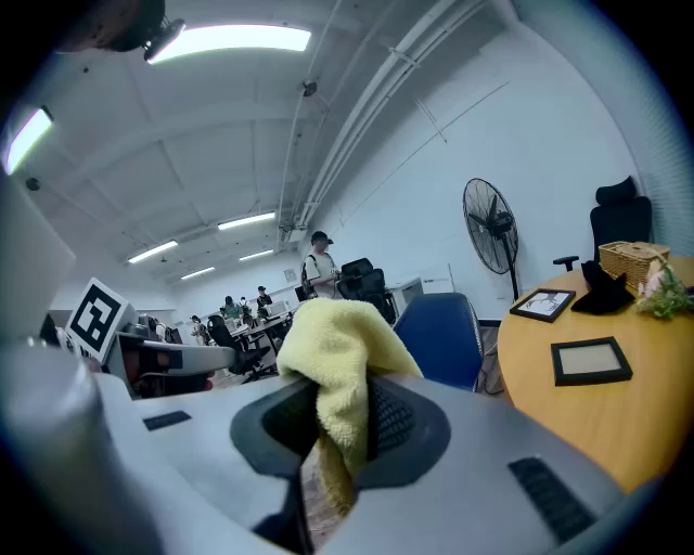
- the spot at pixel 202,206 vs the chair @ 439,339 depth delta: 2.1 meters
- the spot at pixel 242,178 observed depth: 2.6 meters
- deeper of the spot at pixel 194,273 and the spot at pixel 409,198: The spot at pixel 194,273
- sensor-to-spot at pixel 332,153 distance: 1.9 meters
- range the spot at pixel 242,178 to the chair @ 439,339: 3.9 meters
